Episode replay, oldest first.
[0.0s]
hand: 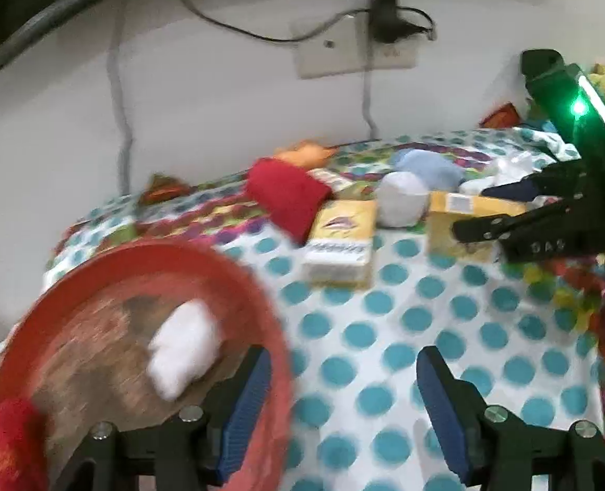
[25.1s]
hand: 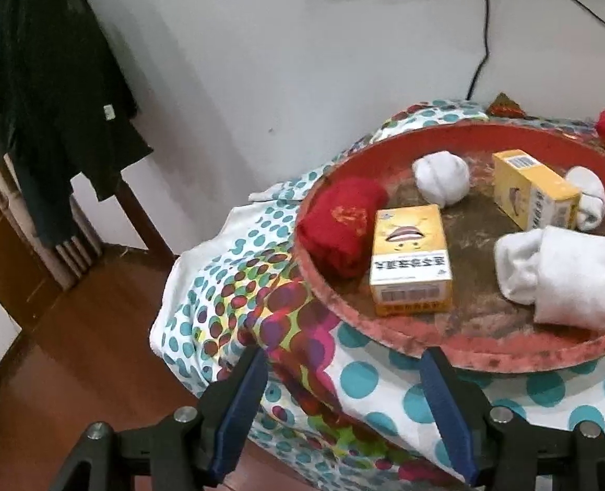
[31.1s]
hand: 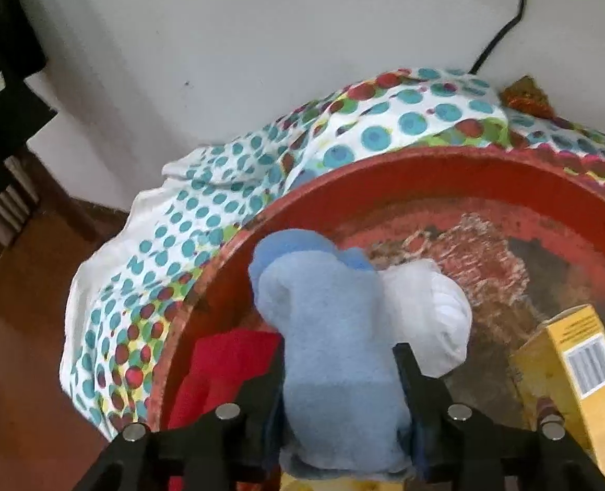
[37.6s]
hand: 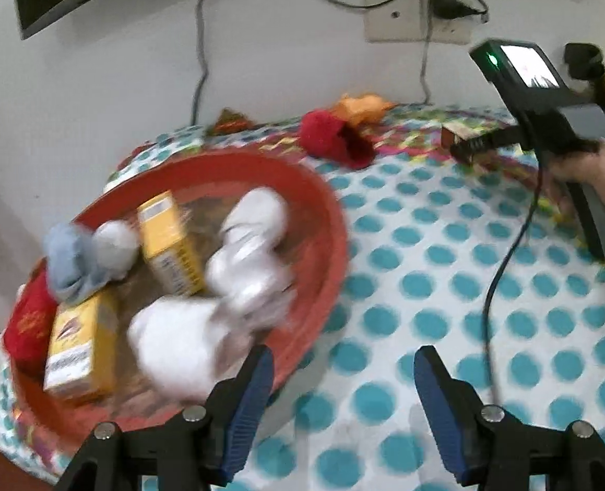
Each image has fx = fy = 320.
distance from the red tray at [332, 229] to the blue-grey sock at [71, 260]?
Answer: 0.202m
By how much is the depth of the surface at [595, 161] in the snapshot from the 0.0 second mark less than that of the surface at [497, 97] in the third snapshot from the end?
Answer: 0.312m
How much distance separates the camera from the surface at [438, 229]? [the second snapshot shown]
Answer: 0.214m
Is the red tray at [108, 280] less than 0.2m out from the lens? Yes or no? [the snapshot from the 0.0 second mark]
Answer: no
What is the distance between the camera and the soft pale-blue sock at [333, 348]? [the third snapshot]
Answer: 0.091m
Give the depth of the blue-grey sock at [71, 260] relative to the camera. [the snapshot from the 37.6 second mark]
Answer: 0.200m
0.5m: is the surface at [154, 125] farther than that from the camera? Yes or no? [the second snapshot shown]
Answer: yes
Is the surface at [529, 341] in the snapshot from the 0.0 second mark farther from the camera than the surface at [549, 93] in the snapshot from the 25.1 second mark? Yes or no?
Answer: no
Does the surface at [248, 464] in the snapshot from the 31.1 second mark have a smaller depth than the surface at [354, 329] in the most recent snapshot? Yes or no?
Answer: yes
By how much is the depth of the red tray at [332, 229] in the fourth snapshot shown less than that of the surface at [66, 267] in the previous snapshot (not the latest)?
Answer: 1.043m
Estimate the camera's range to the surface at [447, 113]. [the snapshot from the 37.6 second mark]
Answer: 0.442m
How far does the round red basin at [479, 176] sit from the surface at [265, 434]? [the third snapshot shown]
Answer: 0.200m
